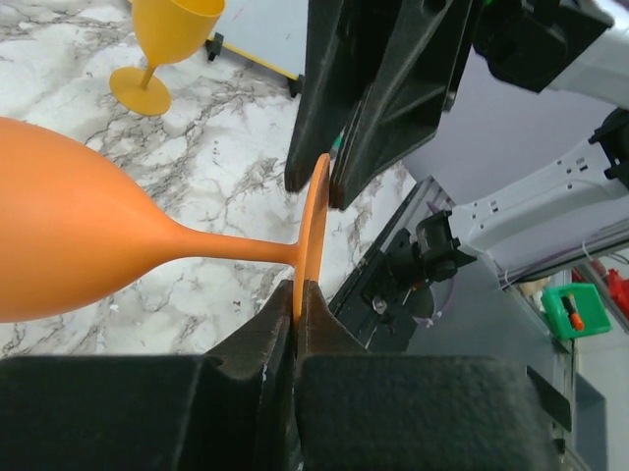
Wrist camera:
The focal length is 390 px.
Find the distance between point (539, 70) and the camera.
1) 9.7 in
2) 5.0 in
=> 1) 9.7 in
Find the distance between point (271, 106) and the camera.
1) 52.3 in
2) 25.4 in
=> 2) 25.4 in
Find the distance between point (552, 42) and the camera.
1) 5.1 in
2) 9.1 in
=> 2) 9.1 in
Find the distance between point (204, 79) and the camera.
1) 4.8 in
2) 10.5 in
3) 22.7 in
=> 3) 22.7 in
